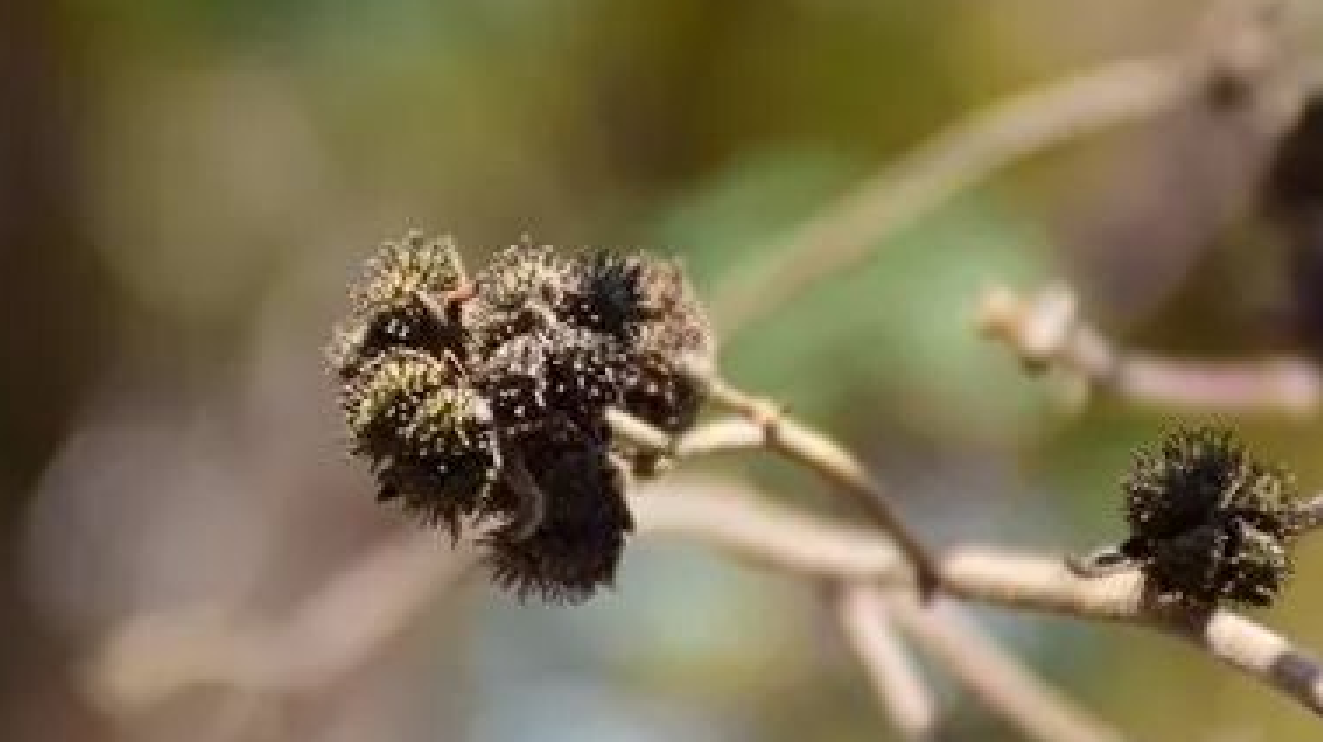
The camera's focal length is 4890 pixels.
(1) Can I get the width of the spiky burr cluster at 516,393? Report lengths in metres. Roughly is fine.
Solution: 0.02
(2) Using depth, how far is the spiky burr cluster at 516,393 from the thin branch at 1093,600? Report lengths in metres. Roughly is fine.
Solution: 0.04
